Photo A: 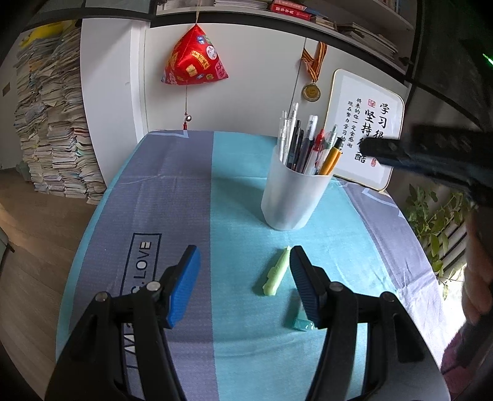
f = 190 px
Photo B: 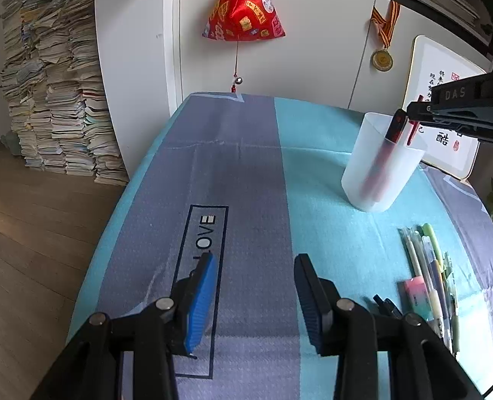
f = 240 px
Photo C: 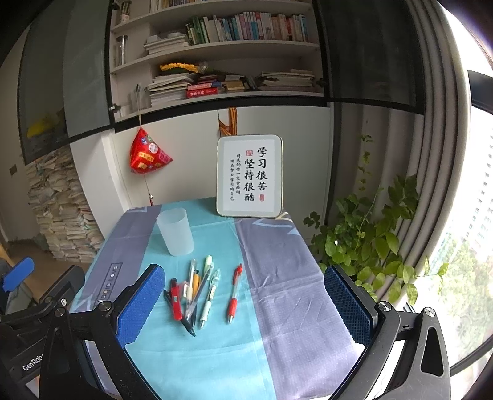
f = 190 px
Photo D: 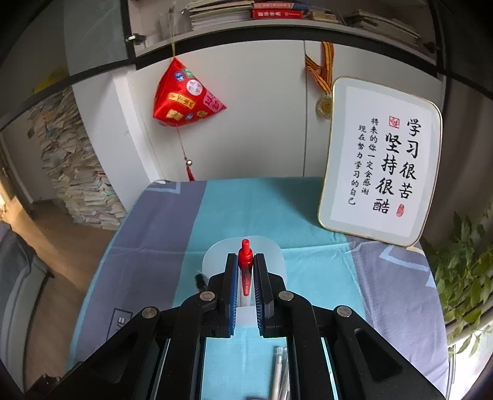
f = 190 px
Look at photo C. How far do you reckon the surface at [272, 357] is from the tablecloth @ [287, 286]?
~14 cm
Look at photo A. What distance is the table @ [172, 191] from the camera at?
~27 cm
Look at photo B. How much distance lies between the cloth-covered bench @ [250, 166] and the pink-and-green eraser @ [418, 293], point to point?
~23 cm
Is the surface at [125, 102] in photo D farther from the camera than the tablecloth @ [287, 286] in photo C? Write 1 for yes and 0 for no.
1
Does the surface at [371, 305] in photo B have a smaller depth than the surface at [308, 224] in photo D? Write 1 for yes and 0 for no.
1
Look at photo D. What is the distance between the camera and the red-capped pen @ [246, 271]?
~12 cm
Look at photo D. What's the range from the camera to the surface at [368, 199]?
~24 cm
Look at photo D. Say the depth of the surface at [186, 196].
~38 cm
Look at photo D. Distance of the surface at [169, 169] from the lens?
~66 cm
